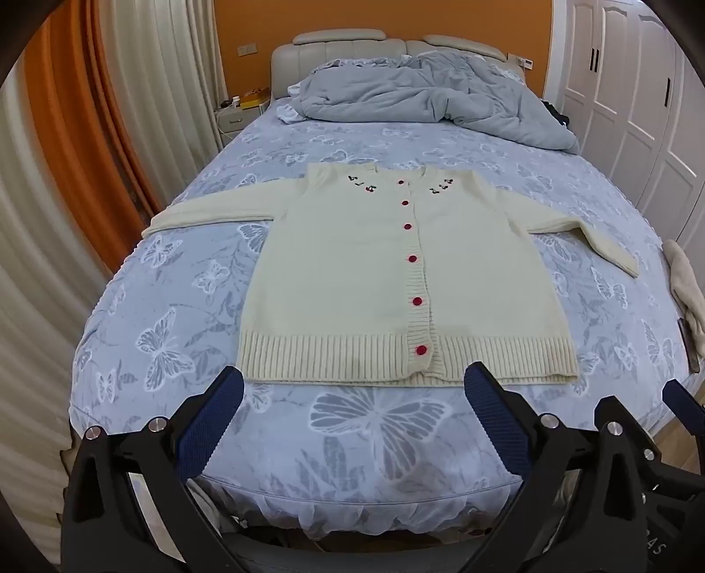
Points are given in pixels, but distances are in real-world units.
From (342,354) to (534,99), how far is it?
187.8 centimetres

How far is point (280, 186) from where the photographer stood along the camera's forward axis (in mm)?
600

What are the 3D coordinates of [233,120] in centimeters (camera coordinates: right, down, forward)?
(-86.6, -122.4, 158.1)

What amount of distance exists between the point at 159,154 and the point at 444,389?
1.689 metres

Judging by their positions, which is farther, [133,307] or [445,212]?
[445,212]

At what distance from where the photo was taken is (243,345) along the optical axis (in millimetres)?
328

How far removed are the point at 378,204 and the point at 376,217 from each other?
0.050 meters

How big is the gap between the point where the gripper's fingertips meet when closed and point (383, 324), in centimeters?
22.5

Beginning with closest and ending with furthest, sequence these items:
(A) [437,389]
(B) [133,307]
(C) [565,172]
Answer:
(A) [437,389]
(B) [133,307]
(C) [565,172]

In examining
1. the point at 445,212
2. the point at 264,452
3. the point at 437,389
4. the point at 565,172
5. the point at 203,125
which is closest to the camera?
the point at 264,452

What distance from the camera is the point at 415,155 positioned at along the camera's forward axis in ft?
2.407

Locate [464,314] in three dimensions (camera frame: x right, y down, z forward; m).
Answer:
(0.159, 0.038, 0.358)

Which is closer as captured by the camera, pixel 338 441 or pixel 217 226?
pixel 338 441

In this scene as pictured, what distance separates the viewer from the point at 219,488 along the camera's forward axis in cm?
23.4

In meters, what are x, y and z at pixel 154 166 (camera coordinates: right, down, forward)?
(-1.091, -0.671, 1.106)

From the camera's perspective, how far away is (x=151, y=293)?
0.411 metres

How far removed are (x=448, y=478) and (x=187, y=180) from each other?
6.133 ft

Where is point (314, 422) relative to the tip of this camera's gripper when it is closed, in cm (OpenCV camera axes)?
(-4.2, 11.9, 15.2)

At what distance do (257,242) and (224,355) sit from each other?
22.9 cm

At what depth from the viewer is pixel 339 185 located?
58.9 centimetres

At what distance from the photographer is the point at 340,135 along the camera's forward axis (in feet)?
2.829

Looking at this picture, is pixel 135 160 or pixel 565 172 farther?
pixel 135 160

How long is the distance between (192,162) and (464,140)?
5.170 ft

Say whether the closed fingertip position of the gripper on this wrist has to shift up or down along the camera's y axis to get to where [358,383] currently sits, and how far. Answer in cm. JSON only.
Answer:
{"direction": "down", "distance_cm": 7.9}

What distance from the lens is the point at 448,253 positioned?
43.5 cm

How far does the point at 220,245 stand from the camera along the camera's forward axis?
1.589 ft

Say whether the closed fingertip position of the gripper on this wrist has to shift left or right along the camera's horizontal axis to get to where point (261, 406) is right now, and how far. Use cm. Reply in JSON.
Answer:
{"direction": "left", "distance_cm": 10.8}
